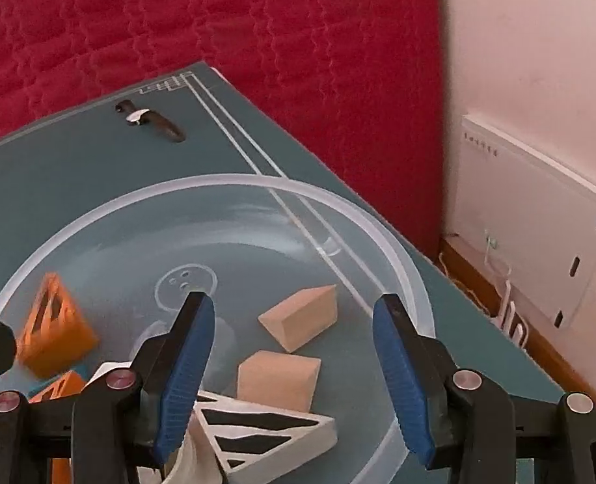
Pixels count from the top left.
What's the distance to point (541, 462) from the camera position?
Around 6.7 centimetres.

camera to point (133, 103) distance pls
Around 48.4 centimetres.

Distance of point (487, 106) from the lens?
I'd say 72.4 centimetres.

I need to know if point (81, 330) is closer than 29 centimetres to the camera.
Yes

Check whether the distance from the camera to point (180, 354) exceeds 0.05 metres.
Yes

